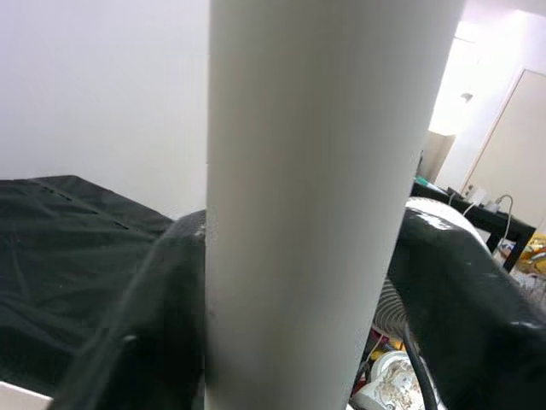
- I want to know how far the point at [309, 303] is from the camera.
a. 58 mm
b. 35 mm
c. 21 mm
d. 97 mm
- a
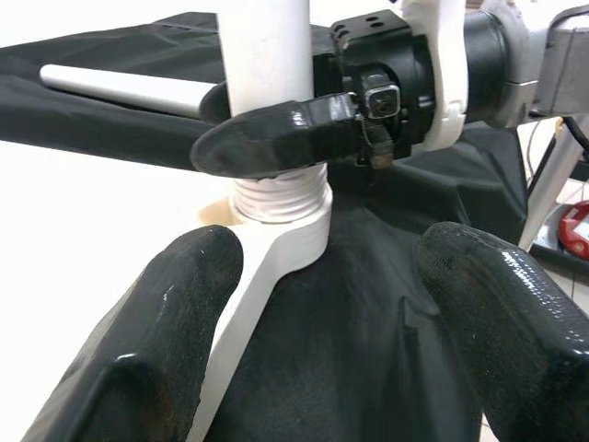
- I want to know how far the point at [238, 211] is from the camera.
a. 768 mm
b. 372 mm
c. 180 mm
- c
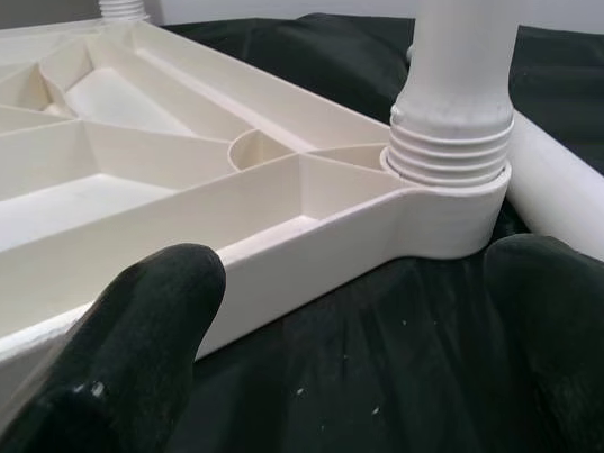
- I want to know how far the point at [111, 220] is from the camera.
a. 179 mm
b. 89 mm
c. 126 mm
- c
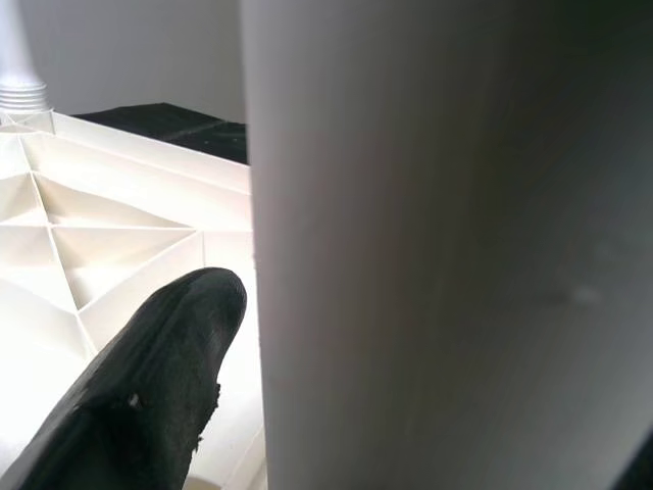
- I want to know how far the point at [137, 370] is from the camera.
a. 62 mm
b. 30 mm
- a
